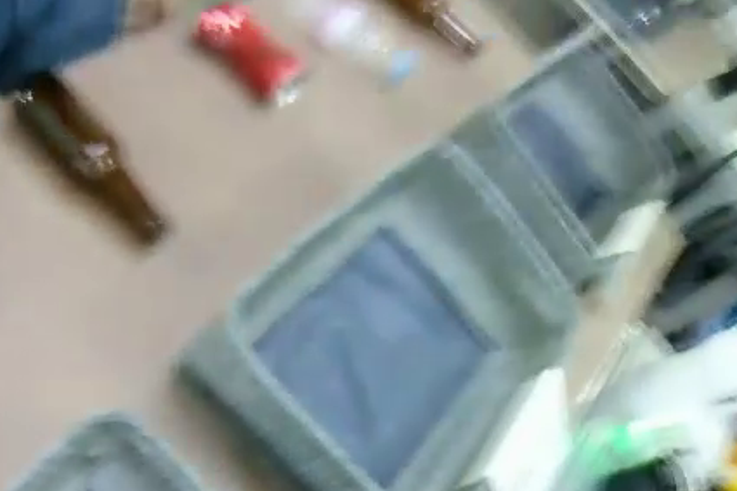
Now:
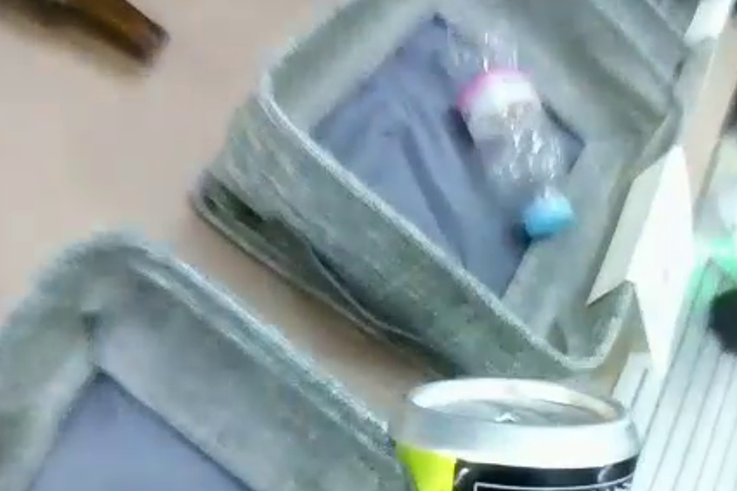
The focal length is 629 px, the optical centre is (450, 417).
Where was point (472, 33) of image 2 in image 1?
[414, 249]
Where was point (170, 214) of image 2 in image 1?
[153, 377]
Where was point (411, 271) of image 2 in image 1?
[317, 462]
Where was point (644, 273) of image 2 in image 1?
[502, 473]
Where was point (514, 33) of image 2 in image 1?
[449, 253]
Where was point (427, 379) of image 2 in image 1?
out of view
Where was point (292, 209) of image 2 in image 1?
[241, 403]
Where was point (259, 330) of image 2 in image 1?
out of view
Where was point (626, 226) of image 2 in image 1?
[501, 430]
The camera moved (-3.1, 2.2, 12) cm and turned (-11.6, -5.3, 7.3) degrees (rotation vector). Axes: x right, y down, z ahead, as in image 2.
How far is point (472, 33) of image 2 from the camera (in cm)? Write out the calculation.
In image 1: (414, 249)
Lens distortion: too large to triangulate
Estimated depth ~ 42.2 cm
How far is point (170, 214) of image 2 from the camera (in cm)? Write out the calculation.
In image 1: (153, 377)
Lens distortion: too large to triangulate
Estimated depth ~ 31.9 cm
